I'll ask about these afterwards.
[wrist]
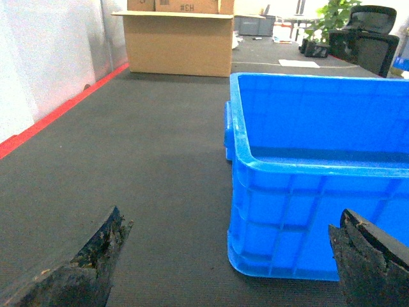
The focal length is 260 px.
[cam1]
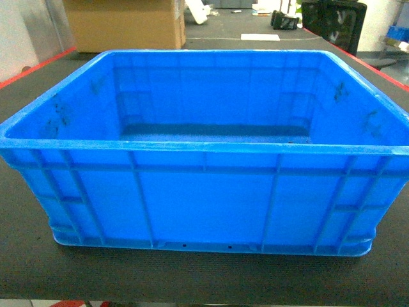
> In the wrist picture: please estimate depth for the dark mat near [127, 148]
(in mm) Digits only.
584
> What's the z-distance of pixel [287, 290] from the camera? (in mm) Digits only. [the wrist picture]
302
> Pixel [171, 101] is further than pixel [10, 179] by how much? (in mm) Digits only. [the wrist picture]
372
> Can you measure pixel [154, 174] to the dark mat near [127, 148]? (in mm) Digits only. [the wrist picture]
131
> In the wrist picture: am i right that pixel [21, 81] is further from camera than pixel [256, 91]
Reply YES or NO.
YES.
